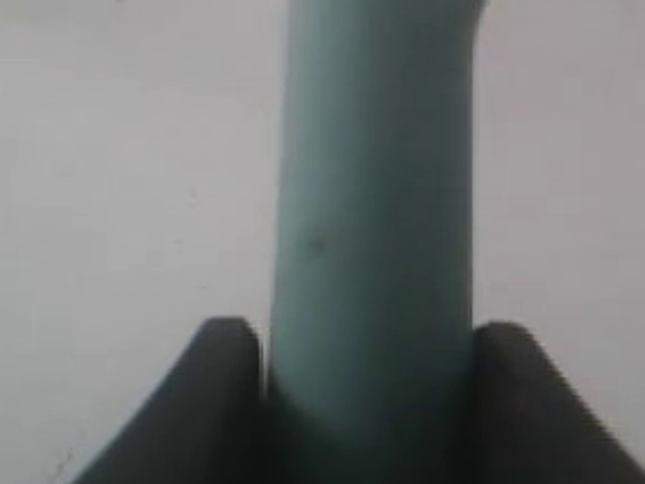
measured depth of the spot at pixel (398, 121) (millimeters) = 103
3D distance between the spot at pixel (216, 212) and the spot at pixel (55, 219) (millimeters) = 48
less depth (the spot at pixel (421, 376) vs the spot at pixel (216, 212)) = spot at pixel (421, 376)
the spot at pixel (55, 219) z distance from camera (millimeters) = 342
